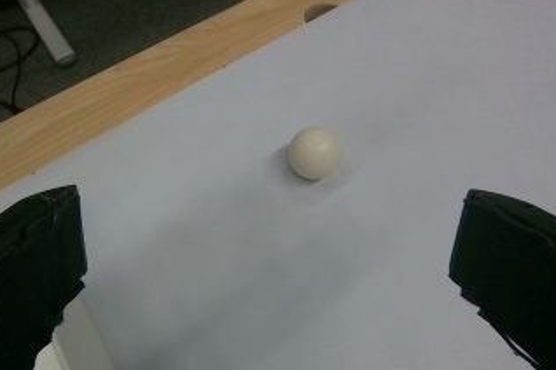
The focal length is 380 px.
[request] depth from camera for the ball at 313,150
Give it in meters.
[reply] Close to 0.275 m.
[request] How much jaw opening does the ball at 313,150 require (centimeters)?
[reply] 3.9 cm, roughly.
